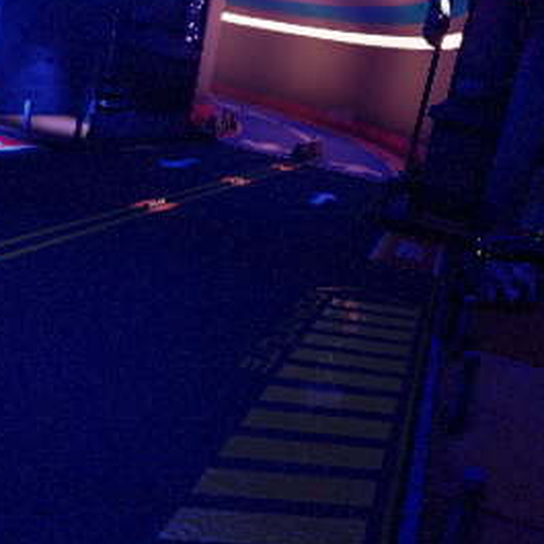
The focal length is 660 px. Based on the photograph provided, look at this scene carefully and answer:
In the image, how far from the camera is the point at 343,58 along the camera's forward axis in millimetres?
57141

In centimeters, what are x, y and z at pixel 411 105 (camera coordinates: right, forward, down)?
(1016, 4588, -1203)

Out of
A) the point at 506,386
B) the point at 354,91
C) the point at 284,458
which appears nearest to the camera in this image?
the point at 284,458

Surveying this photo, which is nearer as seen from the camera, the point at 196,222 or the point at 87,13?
the point at 196,222

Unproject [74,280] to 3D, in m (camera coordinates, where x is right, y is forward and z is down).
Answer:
(-3.31, 11.65, 0.10)

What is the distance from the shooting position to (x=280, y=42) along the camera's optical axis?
6431cm

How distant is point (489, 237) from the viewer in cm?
1801

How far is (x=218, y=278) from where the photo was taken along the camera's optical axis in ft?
43.3

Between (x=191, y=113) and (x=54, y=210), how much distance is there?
2082 centimetres

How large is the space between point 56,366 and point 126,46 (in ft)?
74.2

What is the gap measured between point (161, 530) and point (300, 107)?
5843cm

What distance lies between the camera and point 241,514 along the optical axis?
6602 mm

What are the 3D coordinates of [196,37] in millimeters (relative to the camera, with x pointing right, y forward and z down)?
(-3662, 32638, -11739)

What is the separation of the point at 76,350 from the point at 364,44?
50689mm

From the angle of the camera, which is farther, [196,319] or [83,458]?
[196,319]

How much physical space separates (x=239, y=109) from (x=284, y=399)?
167ft

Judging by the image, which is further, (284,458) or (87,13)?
(87,13)

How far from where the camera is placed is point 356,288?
563 inches

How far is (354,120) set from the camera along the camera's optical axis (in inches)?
2157

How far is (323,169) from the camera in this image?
3115cm

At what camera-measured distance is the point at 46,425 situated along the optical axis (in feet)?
24.4

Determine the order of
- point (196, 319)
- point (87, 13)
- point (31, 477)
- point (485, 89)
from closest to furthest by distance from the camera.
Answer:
point (31, 477) < point (196, 319) < point (485, 89) < point (87, 13)

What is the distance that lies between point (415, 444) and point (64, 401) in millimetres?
4196
